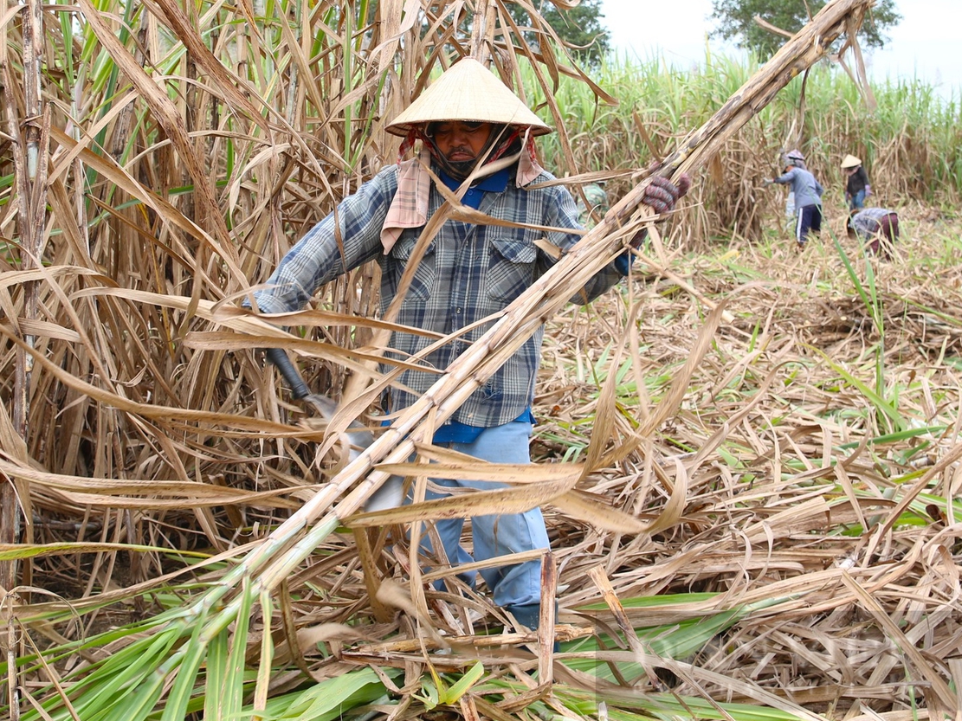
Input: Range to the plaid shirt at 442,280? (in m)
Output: around 3.703 m
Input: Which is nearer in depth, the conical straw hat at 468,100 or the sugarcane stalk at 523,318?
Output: the sugarcane stalk
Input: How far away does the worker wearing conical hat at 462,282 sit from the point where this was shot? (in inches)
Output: around 145.7 in
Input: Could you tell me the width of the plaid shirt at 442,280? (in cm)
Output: around 58.4 cm
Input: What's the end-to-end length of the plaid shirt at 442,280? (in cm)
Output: around 101.4 cm
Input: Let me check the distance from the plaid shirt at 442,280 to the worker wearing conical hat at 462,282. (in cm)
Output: around 6.2 cm
